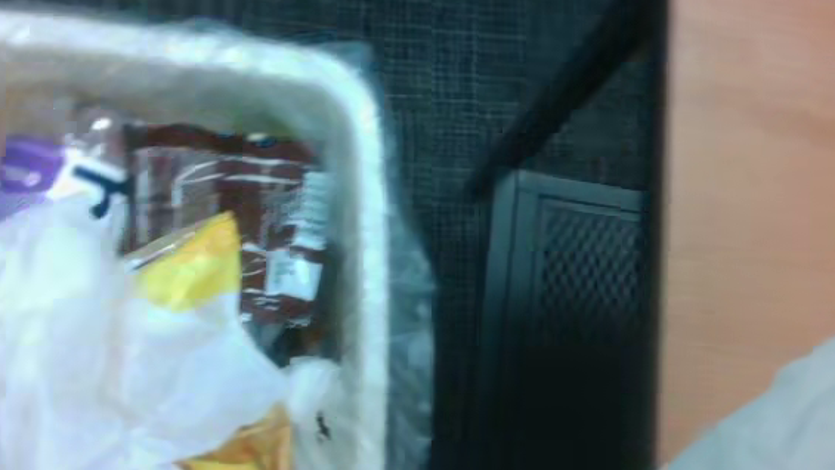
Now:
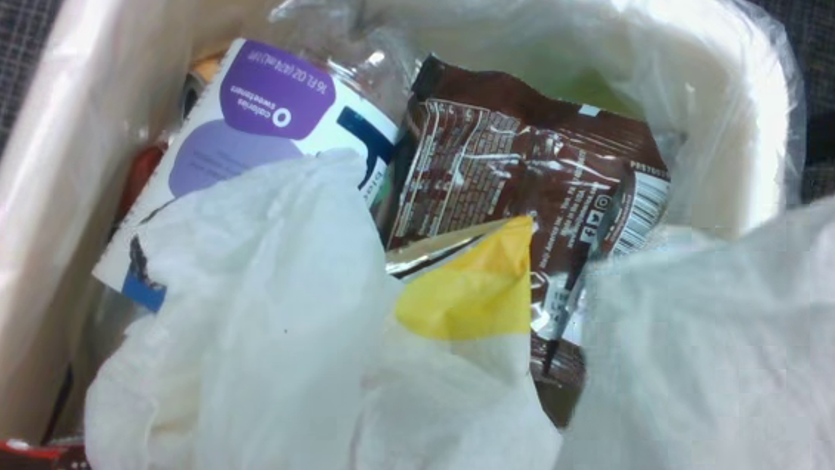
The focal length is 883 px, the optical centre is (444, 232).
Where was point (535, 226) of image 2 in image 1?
[237, 221]
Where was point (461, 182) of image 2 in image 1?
[182, 199]
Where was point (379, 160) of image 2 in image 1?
[115, 194]
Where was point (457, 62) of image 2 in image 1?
[167, 121]
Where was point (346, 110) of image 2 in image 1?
[76, 167]
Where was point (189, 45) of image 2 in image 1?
out of view
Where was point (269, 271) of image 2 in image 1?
[12, 280]
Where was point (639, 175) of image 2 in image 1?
[307, 174]
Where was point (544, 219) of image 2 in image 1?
[243, 218]
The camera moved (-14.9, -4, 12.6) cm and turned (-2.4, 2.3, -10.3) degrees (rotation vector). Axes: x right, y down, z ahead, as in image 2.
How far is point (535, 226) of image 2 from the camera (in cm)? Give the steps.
Same point in image 1: (237, 221)
Lens distortion: small
Corrected for the turn = (237, 221) rotated by (2.4, -2.3, 10.3) degrees = (208, 143)
Shift in x = 208 - 535 = -327 px
Pixels from centre = 208 - 444 = -236 px
Depth = (focal length * move right - pixels from centre * move ahead) / shift = (883 * (-14.9) - (-236) * 12.6) / (-327) = (-13156.7 - (-2973.6)) / (-327) = -10183.1 / (-327) = 31.1 cm
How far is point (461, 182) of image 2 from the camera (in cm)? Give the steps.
Same point in image 1: (182, 199)
Lens distortion: small
Corrected for the turn = (182, 199) rotated by (2.4, -2.3, 10.3) degrees = (156, 111)
Shift in x = 156 - 461 = -305 px
Pixels from centre = 156 - 444 = -288 px
Depth = (focal length * move right - pixels from centre * move ahead) / shift = (883 * (-14.9) - (-288) * 12.6) / (-305) = (-13156.7 - (-3628.8)) / (-305) = -9527.9 / (-305) = 31.2 cm
